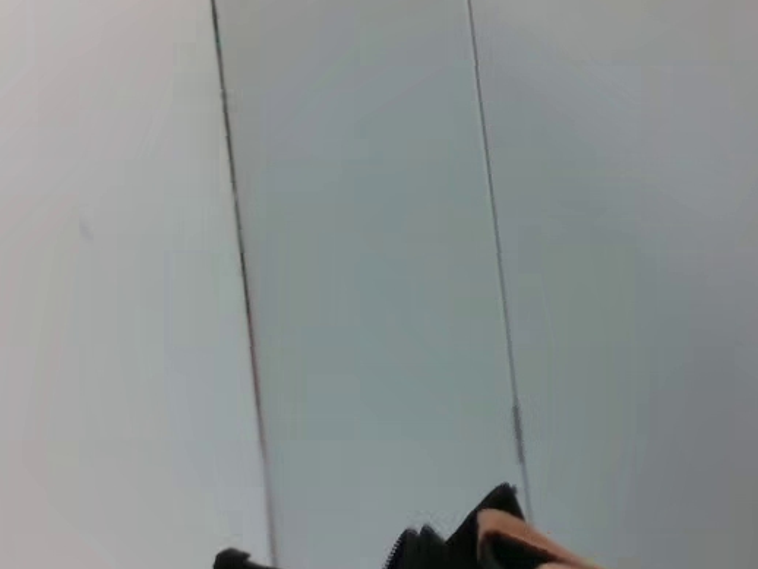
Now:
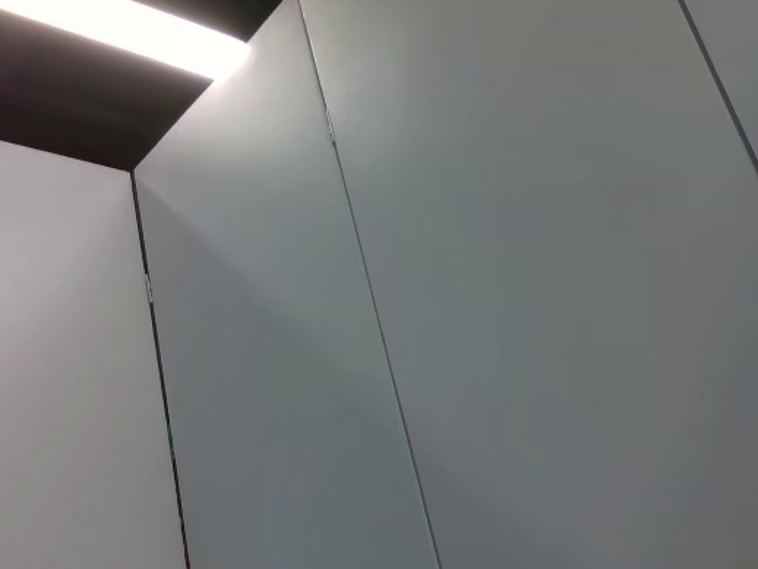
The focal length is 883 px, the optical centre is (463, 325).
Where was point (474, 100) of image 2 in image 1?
out of view
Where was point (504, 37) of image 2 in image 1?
out of view
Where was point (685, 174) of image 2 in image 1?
out of view
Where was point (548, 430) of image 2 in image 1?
[632, 4]
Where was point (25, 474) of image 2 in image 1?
[50, 14]
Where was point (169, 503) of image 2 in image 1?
[209, 74]
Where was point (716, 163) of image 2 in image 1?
out of view
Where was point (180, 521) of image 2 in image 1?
[222, 95]
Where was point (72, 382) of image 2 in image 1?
out of view
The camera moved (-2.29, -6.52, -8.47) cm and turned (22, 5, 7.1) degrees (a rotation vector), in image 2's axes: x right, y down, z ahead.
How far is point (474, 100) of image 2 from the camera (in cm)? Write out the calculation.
Match in image 1: out of view, so can't triangulate
Depth ≈ 74.7 cm
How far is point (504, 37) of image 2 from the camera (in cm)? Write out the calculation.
Match in image 1: out of view, so can't triangulate
Depth ≈ 72.7 cm
